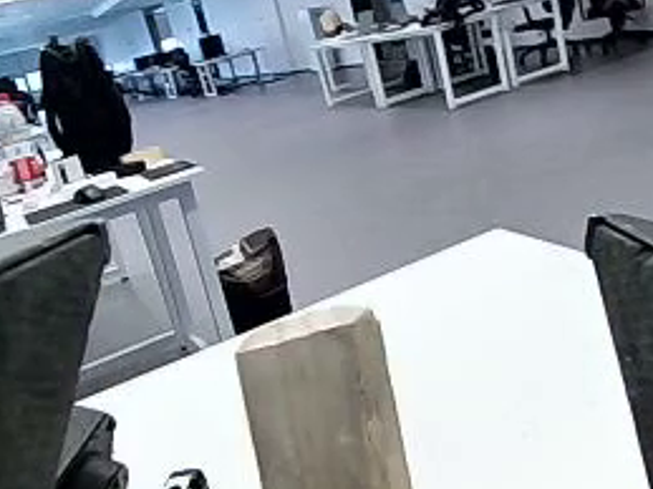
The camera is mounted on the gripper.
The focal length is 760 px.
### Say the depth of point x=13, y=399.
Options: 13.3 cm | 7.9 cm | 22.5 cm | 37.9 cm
7.9 cm

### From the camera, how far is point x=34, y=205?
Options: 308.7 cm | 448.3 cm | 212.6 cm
212.6 cm

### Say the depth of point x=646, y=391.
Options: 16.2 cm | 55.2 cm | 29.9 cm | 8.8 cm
8.8 cm

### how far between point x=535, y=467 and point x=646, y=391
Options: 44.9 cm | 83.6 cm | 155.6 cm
44.9 cm

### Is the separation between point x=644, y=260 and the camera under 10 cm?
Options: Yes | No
Yes

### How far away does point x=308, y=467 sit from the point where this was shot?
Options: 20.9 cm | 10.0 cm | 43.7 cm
20.9 cm

